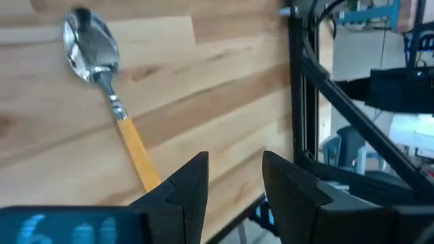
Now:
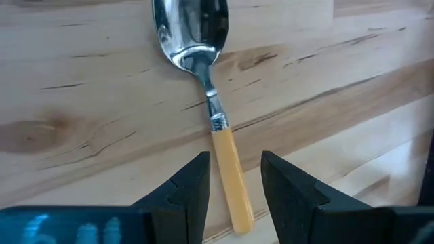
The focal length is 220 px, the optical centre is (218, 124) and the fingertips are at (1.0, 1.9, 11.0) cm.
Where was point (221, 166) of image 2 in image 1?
[127, 145]
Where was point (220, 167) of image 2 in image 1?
[128, 147]
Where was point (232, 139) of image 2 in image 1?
[134, 127]
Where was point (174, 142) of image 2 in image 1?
[91, 131]
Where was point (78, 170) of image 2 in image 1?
[19, 154]
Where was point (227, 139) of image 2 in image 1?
[130, 127]
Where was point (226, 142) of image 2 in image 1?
[129, 129]
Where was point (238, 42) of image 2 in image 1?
[129, 63]
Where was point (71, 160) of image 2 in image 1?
[13, 147]
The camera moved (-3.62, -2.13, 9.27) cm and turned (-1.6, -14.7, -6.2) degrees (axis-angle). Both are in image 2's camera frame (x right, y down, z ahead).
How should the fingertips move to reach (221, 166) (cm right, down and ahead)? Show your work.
In image 1: (127, 145)
Lens distortion: small
Without the rotation = (127, 145) rotated by (1.6, 14.7, 6.2) degrees = (187, 131)
Shift in y = 131 - 166 = -35 px
Pixels from centre = 131 - 124 = 7 px
Depth = (focal length * move down - pixels from centre * move ahead) / shift = (220 * (-2.13) - 7 * 9.27) / (-35) = (-468.6 - 64.89) / (-35) = -533.49 / (-35) = 15.2 cm
Right of the camera = (x - centre x) * depth / focal length = (221 - 218) * 15.2 / 220 = 0.2 cm
Down from the camera = (y - centre y) * depth / focal length = (166 - 124) * 15.2 / 220 = 2.9 cm
From the fingertips = (right, down, depth) - fingertips = (0.2, 2.9, 15.2) - (1.0, 1.9, 11.0) = (-0.8, 1.0, 4.2) cm
If I closed now, would that point be between the fingertips? no
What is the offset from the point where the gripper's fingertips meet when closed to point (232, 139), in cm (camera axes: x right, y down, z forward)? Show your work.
In image 1: (134, 127)
Lens distortion: small
Without the rotation = (134, 127) rotated by (1.6, 14.7, 6.2) degrees = (194, 115)
Shift in x = 194 - 232 = -38 px
Pixels from centre = 194 - 218 = -24 px
Depth = (focal length * move right - pixels from centre * move ahead) / shift = (220 * (-3.62) - (-24) * 9.27) / (-38) = (-796.4 - (-222.48)) / (-38) = -573.92 / (-38) = 15.1 cm
Right of the camera = (x - centre x) * depth / focal length = (232 - 218) * 15.1 / 220 = 1.0 cm
Down from the camera = (y - centre y) * depth / focal length = (139 - 124) * 15.1 / 220 = 1.0 cm
From the fingertips = (right, down, depth) - fingertips = (1.0, 1.0, 15.1) - (1.0, 1.9, 11.0) = (0.0, -0.9, 4.1) cm
If I closed now, would that point be between the fingertips? no
